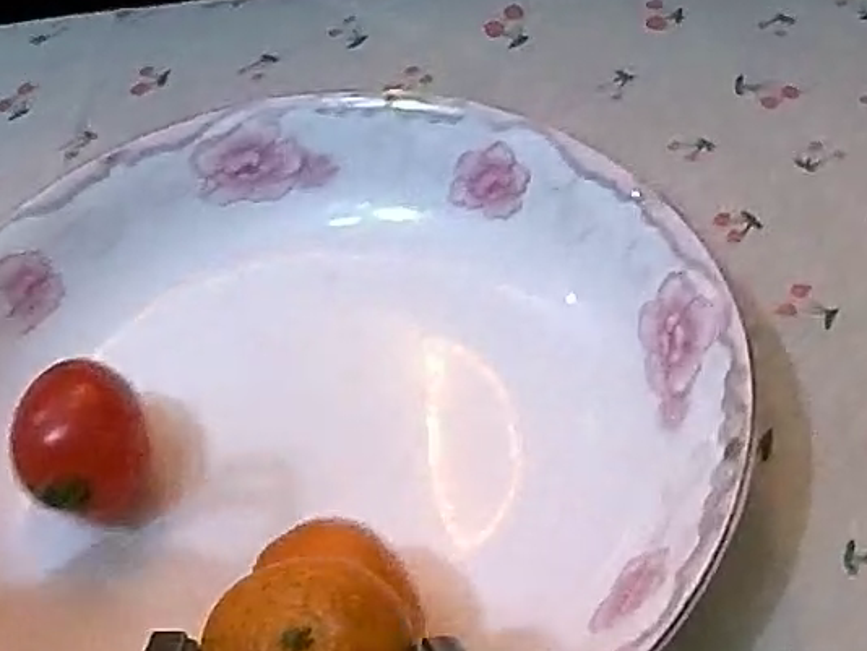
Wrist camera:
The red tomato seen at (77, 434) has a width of 3 cm.
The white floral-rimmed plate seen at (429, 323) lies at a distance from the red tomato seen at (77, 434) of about 8 cm.
